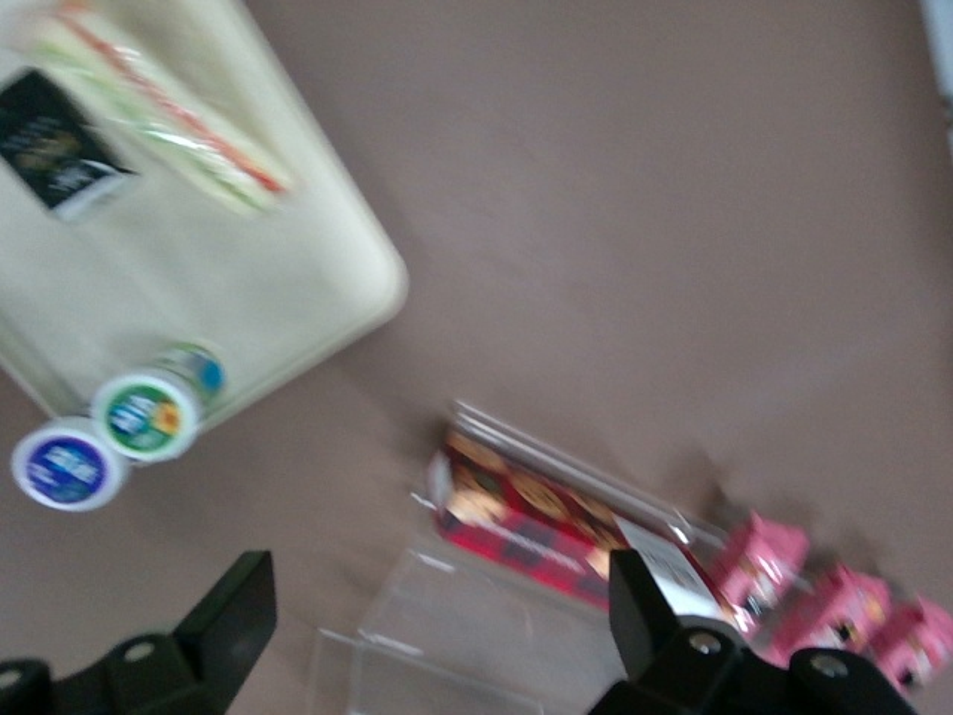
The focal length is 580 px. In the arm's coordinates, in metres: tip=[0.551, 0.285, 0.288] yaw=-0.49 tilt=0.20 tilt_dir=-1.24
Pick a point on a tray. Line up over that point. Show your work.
Tray: pixel (160, 268)
Where the gripper would land: (413, 328)
Error right in the image: about -0.172 m
Error up in the image: about 0.052 m
Image right, in the arm's axes = (cos(yaw), sin(yaw)) = (cos(-0.49), sin(-0.49)) = (0.882, -0.471)
Image up, in the arm's axes = (-sin(yaw), cos(yaw)) = (0.471, 0.882)
Move = error right * image right + error up * image up = -0.172 * (0.882, -0.471) + 0.052 * (0.471, 0.882) = (-0.127, 0.127) m
Target = tip + move = (0.551, 0.285) + (-0.127, 0.127) = (0.424, 0.412) m
Distance to move = sqrt((-0.127)^2 + 0.127^2) = 0.180 m
Lined up before the move (within 0.02 m)? 0.180 >= 0.02, so no
